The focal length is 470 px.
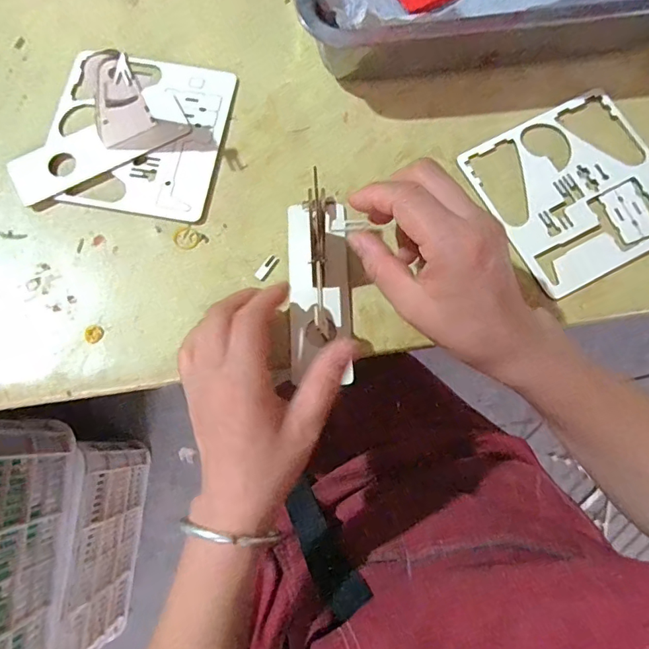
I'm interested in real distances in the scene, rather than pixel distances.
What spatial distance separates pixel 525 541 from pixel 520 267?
0.720ft

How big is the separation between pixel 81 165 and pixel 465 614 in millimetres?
421

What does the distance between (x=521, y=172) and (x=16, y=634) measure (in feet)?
2.636

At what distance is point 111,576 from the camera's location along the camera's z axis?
2.885ft

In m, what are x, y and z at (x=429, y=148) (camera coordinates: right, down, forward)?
(0.088, -0.148, 0.400)

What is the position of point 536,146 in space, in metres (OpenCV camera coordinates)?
(0.177, -0.149, 0.399)

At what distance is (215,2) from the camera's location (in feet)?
1.423

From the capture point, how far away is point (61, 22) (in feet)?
1.408

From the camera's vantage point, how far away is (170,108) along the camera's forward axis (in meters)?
0.398

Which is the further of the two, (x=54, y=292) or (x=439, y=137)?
(x=439, y=137)

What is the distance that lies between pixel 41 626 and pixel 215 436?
616mm

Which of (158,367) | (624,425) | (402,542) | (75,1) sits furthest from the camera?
(75,1)

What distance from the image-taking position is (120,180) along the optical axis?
15.02 inches

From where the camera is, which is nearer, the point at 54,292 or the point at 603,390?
the point at 603,390

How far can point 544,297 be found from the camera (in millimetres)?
364

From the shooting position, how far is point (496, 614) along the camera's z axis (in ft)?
0.798

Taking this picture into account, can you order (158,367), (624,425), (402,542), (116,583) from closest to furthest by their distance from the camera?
(624,425)
(158,367)
(402,542)
(116,583)

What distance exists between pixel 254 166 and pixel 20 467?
1.702ft

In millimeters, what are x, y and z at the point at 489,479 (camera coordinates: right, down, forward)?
(164, 155, 463)

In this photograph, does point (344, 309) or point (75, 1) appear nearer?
point (344, 309)

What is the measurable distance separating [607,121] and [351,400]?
36.1 centimetres

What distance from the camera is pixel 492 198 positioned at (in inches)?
15.24

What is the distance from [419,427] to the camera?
51.5 cm
